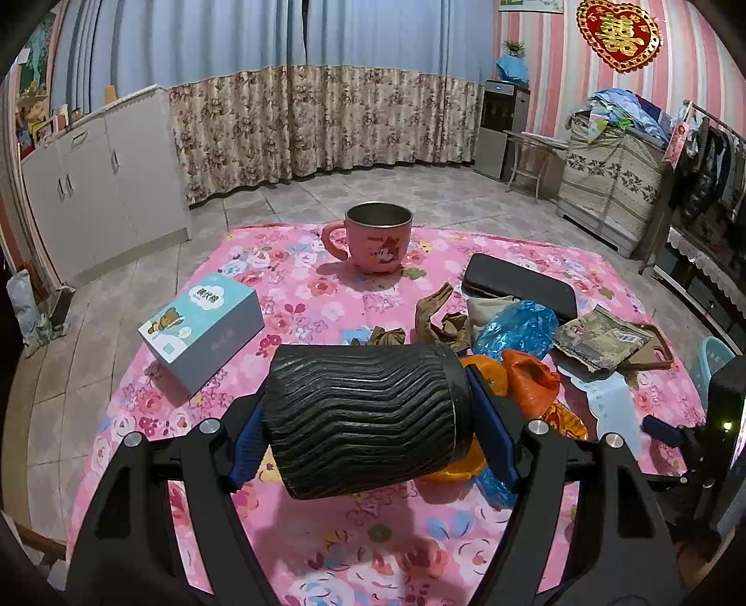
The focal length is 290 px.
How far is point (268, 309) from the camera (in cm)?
30.0
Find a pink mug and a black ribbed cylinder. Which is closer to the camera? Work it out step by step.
Pink mug: at (373, 243), depth: about 31.3 cm
Black ribbed cylinder: at (364, 414), depth: about 8.4 cm
Comparison: 8.4 < 31.3
Closer to the camera: black ribbed cylinder
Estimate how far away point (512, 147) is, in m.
2.246
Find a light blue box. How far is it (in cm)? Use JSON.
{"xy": [202, 326], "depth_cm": 21.2}
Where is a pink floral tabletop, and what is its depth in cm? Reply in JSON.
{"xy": [298, 275], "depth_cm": 34.9}
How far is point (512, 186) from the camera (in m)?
2.371
